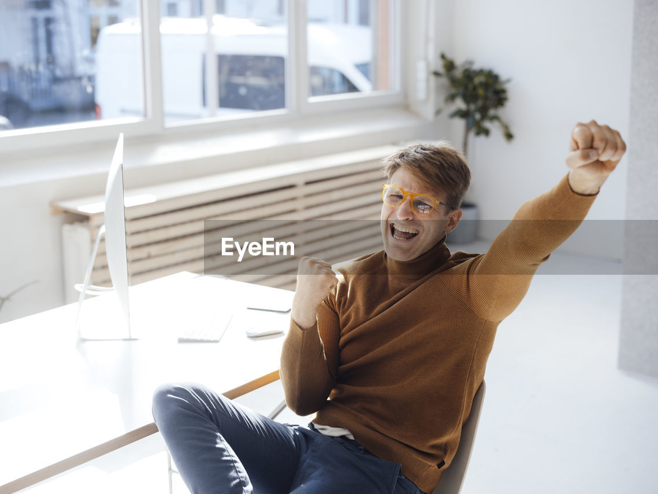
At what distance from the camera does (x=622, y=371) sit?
3.26m

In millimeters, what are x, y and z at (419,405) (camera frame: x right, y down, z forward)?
(182, 320, 1496)

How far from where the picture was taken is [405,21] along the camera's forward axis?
17.9ft

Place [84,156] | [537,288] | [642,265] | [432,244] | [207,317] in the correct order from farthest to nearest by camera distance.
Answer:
1. [537,288]
2. [84,156]
3. [642,265]
4. [207,317]
5. [432,244]

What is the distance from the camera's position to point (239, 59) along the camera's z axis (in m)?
4.42

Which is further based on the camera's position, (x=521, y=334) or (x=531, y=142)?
(x=531, y=142)

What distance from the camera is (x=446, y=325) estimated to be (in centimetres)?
150

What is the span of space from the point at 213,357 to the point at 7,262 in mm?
1833

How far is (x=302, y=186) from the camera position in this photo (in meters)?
4.20

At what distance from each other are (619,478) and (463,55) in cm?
378

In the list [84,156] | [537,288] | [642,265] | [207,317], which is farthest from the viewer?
[537,288]

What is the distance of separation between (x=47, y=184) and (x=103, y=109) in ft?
2.19

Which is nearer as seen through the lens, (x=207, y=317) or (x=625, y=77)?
(x=207, y=317)

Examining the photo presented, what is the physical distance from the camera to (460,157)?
1.64 metres

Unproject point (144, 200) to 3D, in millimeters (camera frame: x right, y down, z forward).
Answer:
(-850, -215, 3383)

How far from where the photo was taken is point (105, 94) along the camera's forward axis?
149 inches

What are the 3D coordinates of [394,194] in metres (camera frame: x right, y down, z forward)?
(0.14, -0.11, 1.62)

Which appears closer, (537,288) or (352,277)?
(352,277)

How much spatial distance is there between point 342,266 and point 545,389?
5.66ft

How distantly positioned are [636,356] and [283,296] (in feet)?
5.81

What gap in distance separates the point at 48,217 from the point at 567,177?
2.67 m

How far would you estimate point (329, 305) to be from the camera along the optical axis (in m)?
1.66

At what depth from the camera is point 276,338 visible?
1908 mm
